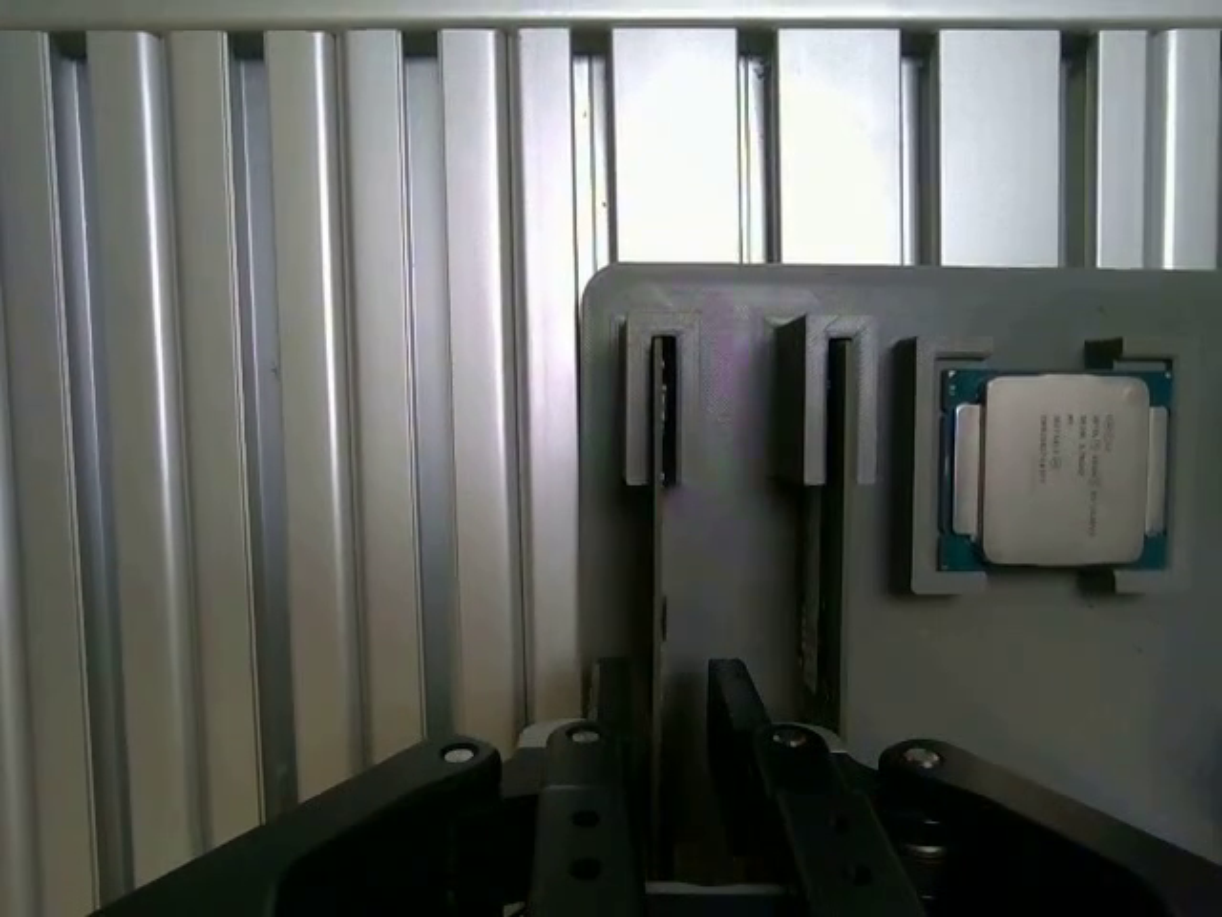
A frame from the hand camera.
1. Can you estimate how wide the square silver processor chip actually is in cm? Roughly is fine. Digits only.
4
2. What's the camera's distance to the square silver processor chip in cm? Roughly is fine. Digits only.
16
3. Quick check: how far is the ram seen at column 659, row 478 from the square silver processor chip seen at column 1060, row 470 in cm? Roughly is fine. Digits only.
9
